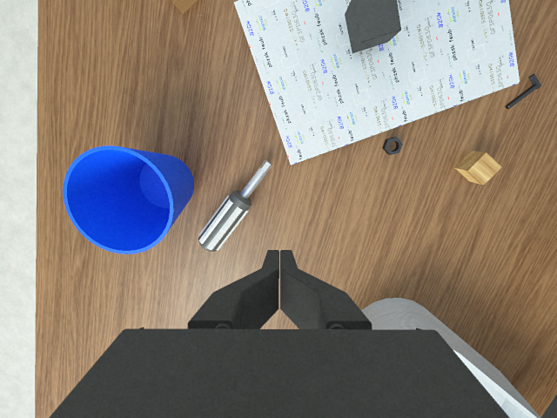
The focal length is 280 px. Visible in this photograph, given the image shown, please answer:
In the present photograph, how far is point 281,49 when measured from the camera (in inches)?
9.50

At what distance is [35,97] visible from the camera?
3.145ft

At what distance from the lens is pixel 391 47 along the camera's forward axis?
23.8 cm

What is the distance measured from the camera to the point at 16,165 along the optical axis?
3.365 ft

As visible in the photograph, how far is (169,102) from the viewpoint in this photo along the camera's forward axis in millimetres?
289

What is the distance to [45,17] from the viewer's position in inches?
10.73

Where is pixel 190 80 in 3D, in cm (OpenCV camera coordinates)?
(-9.0, -13.0, 28.3)

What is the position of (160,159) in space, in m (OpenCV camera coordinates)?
(-0.102, -0.043, 0.241)

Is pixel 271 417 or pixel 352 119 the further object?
pixel 352 119

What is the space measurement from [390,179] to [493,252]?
15.0 cm

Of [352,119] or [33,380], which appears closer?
[352,119]

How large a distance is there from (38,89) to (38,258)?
198 millimetres

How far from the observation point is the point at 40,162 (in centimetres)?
31.1

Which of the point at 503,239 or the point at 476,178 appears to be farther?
the point at 503,239

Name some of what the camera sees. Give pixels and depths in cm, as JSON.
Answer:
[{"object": "nut", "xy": [397, 147], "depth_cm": 28.8}, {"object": "screwdriver", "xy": [231, 212], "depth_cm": 29.1}, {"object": "book", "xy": [377, 78], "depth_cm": 24.5}, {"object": "cup", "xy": [126, 197], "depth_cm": 28.8}, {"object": "hex key", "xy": [526, 92], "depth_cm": 27.0}, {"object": "block", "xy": [372, 23], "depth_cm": 20.7}]

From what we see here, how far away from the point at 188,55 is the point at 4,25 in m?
1.11

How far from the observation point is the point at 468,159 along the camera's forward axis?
0.28 m
